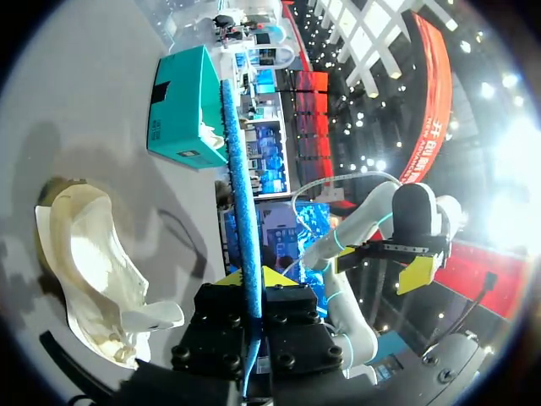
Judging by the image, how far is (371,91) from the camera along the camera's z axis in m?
3.75

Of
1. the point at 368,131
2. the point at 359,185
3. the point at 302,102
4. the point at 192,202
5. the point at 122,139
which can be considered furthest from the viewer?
the point at 302,102

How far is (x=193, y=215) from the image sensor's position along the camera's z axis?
2.050ft

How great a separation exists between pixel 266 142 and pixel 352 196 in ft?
12.49

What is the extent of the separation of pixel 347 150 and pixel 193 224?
6.58 meters

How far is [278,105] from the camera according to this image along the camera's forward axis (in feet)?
20.95

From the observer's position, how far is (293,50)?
441.3 centimetres

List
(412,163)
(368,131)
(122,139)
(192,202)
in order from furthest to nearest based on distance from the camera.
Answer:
(368,131) → (412,163) → (192,202) → (122,139)

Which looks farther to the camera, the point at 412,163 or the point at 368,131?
the point at 368,131

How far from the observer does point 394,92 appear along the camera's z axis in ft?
10.55

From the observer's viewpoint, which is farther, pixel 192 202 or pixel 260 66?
pixel 260 66

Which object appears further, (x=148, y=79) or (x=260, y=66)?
(x=260, y=66)

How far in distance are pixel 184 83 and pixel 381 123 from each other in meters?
5.58

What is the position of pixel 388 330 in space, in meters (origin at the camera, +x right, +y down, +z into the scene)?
(3.941, 4.077, 3.554)

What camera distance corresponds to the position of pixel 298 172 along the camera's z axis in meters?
6.53

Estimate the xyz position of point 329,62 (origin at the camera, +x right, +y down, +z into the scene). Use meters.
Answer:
(2.538, -5.551, 5.116)

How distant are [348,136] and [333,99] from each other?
5.515 feet

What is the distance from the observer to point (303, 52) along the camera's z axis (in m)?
5.48

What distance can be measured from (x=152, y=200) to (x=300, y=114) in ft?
23.01

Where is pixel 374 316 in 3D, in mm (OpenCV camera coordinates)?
(3782, 3928, 4356)

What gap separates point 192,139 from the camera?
34.8 centimetres

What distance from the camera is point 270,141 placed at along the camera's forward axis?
6.56m

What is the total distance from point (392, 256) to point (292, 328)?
8.52 inches
